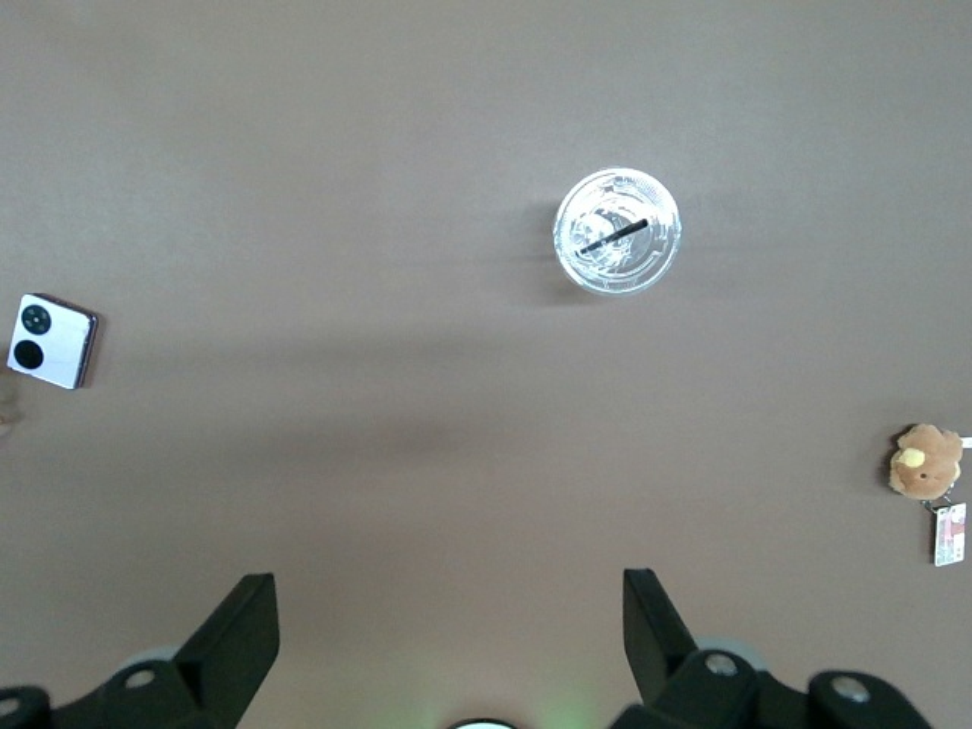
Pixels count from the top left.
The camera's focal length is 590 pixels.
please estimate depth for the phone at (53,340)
61.5 centimetres

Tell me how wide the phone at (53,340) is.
7.9 centimetres

